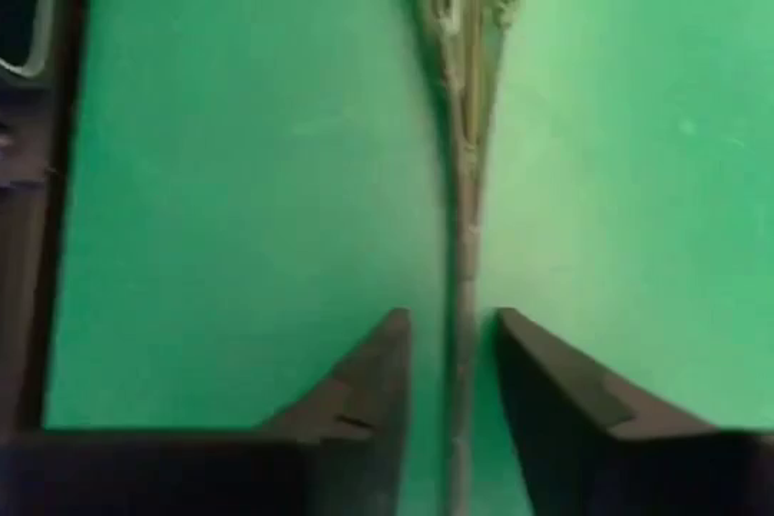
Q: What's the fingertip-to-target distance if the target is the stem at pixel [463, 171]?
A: 1.5 inches.
